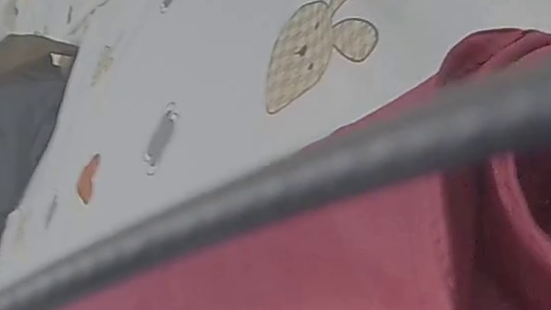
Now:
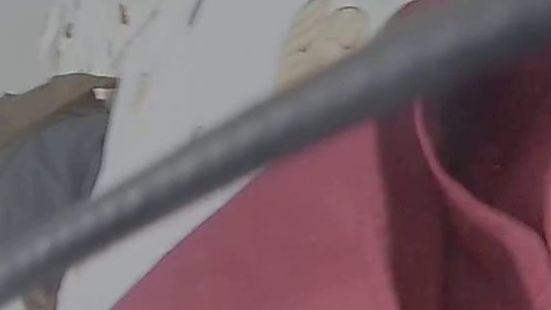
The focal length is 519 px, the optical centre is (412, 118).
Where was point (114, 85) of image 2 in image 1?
[73, 53]
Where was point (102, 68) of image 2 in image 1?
[60, 33]
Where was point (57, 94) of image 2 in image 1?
[12, 55]
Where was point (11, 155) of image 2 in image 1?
out of view
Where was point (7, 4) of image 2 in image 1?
out of view
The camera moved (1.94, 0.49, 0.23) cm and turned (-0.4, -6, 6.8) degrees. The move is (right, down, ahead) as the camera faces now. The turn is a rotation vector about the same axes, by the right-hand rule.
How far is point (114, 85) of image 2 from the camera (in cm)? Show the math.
In image 1: (73, 53)
Lens distortion: too large to triangulate
Depth ~ 76.7 cm
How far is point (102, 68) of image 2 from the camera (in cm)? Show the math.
In image 1: (60, 33)
Lens distortion: too large to triangulate
Depth ~ 102.9 cm
